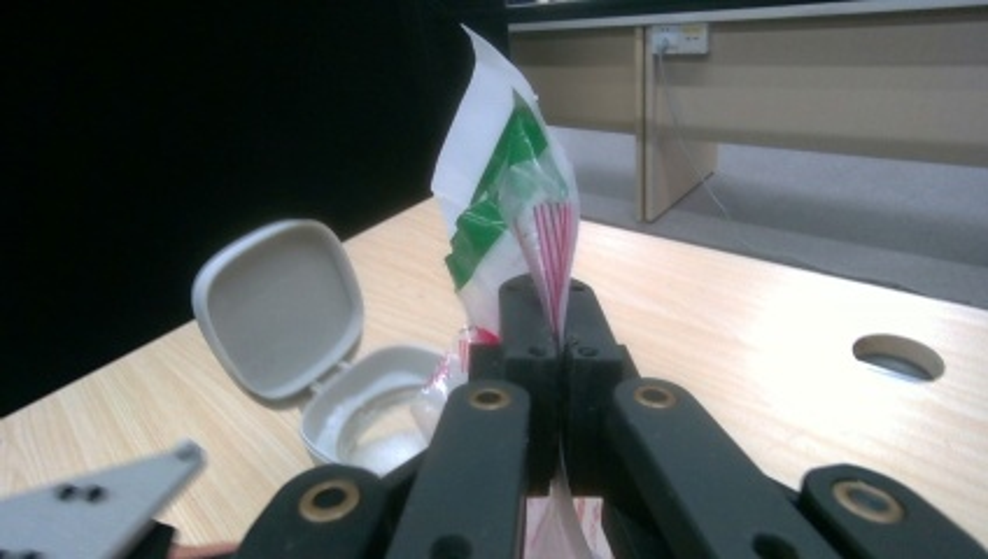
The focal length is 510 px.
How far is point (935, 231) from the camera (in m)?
1.627
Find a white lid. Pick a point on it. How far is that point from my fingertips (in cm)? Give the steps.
Where the fingertips would meet: at (533, 309), depth ≈ 11.2 cm
White lid: at (276, 292), depth ≈ 23.0 cm
Forward = object depth − fingertip depth = 23.0 − 11.2 = 11.8 cm
Right of the fingertips ≈ -10.8 cm
Down from the fingertips ≈ -0.1 cm
Straight-line distance = √(forward² + right² + down²) = √(11.8² + (-10.8)² + (-0.1)²) = 16.0 cm
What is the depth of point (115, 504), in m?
0.145
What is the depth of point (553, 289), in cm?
9.5
